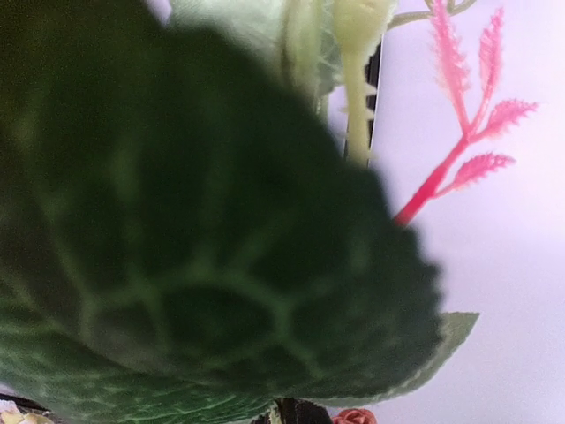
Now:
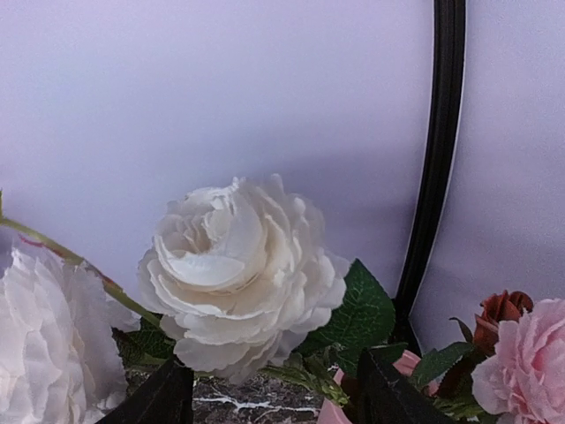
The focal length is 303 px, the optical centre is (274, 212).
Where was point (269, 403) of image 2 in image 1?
out of view
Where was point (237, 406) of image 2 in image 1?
out of view
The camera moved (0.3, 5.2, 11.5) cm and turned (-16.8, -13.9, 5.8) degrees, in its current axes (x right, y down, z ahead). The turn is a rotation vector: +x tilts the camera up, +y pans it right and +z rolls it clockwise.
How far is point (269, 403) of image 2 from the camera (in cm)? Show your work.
Match in image 1: out of view, so can't triangulate
Depth by eye: about 43.9 cm
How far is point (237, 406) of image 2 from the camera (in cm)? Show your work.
Match in image 1: out of view, so can't triangulate
Depth by eye: about 43.9 cm
